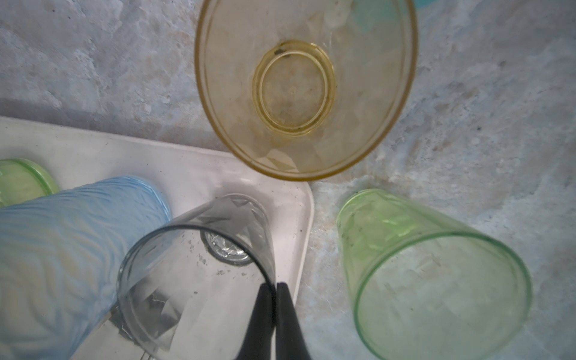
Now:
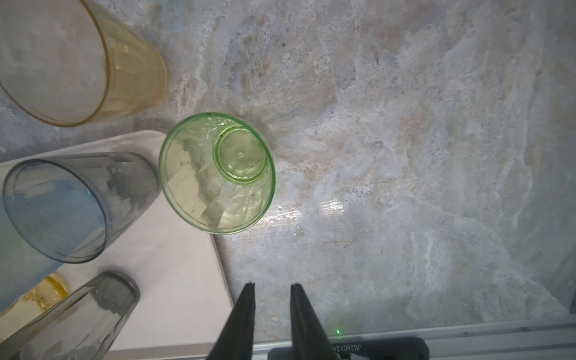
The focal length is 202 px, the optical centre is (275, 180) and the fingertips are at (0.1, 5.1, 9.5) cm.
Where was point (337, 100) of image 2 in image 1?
[502, 208]
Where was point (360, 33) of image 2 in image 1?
[565, 151]
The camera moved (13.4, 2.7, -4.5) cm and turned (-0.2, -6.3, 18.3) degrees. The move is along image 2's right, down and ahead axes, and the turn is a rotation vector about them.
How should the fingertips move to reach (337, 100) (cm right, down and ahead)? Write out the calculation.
In image 1: (502, 208)
Lens distortion: small
Without the rotation = (502, 208) rotated by (0.2, 6.3, -18.3) degrees = (556, 124)
Parallax in x = 556 - 337 = 219 px
Pixels from centre = 556 - 275 = 281 px
Depth = (focal length * move right - pixels from centre * move ahead) / parallax = (202 * 13.4 - 281 * (-4.5)) / 219 = (2706.8 - (-1264.5)) / 219 = 3971.3 / 219 = 18.1 cm
Right of the camera ~ 5.6 cm
Down from the camera ~ -6.6 cm
From the fingertips = (right, down, depth) - fingertips = (5.6, -6.6, 18.1) - (0.1, 5.1, 9.5) = (5.5, -11.7, 8.6) cm
Would the fingertips close on that exact spot? no
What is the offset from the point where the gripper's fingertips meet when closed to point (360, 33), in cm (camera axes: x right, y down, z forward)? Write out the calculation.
In image 1: (565, 151)
Lens distortion: small
Without the rotation = (565, 151) rotated by (0.2, 6.3, -18.3) degrees = (616, 34)
Parallax in x = 616 - 360 = 256 px
Pixels from centre = 616 - 275 = 341 px
Depth = (focal length * move right - pixels from centre * move ahead) / parallax = (202 * 13.4 - 341 * (-4.5)) / 256 = (2706.8 - (-1534.5)) / 256 = 4241.3 / 256 = 16.6 cm
Right of the camera ~ 7.0 cm
Down from the camera ~ -11.3 cm
From the fingertips = (right, down, depth) - fingertips = (7.0, -11.3, 16.6) - (0.1, 5.1, 9.5) = (6.9, -16.4, 7.1) cm
Would the fingertips close on that exact spot? no
